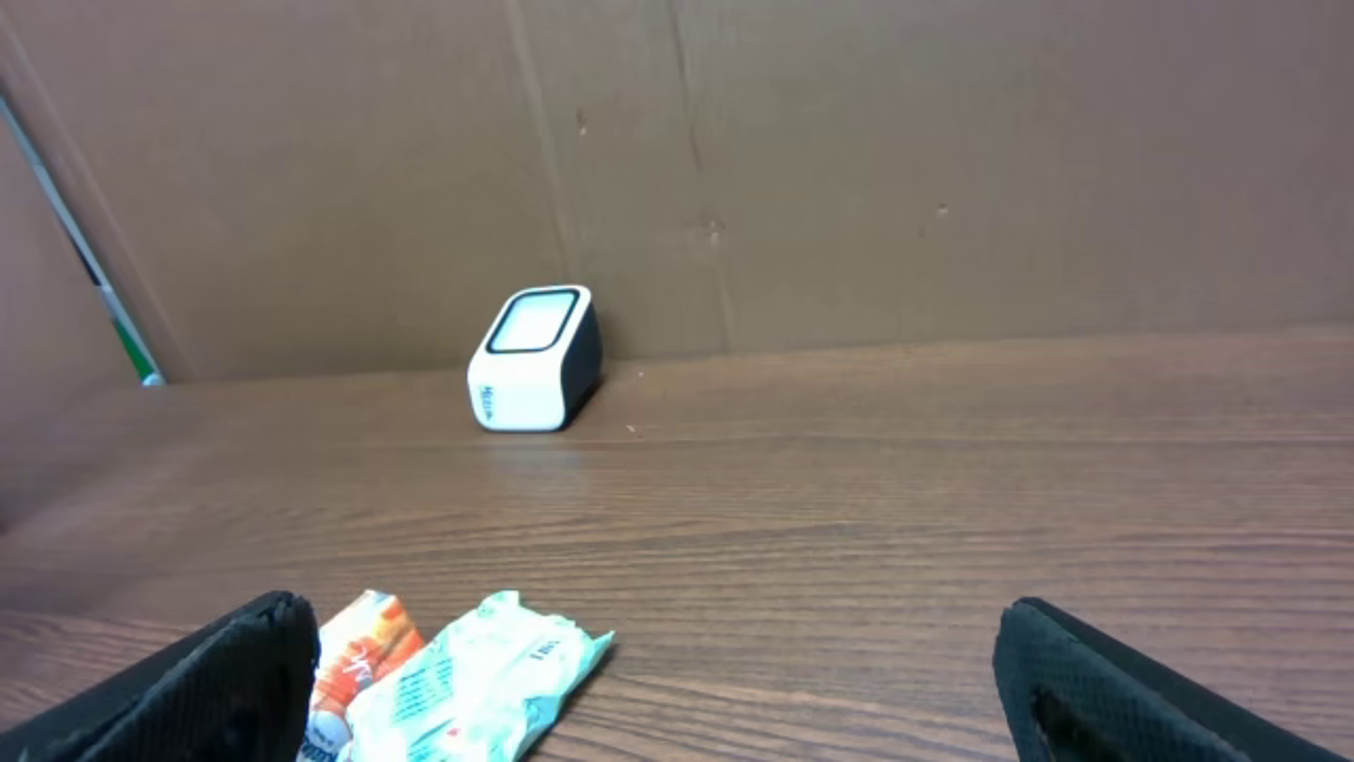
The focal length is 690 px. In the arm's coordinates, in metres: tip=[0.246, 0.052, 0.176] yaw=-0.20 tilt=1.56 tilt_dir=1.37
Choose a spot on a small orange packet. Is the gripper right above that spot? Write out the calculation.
Small orange packet: at (369, 636)
Spot straight below the gripper: below the image
Gap right in the image: about -0.167 m
Gap up in the image: about 0.162 m
Image right, in the arm's axes = (cos(yaw), sin(yaw)) = (cos(-0.20), sin(-0.20)) = (0.980, -0.199)
Image up, in the arm's axes = (-sin(yaw), cos(yaw)) = (0.199, 0.980)
Move = gap right * image right + gap up * image up = -0.167 * (0.980, -0.199) + 0.162 * (0.199, 0.980) = (-0.131, 0.192) m
New position = tip + move = (0.246, 0.052) + (-0.131, 0.192) = (0.115, 0.244) m
Distance to move = sqrt((-0.131)^2 + 0.192^2) = 0.232 m
Lined up (within 0.02 m)? 0.232 >= 0.02, so no
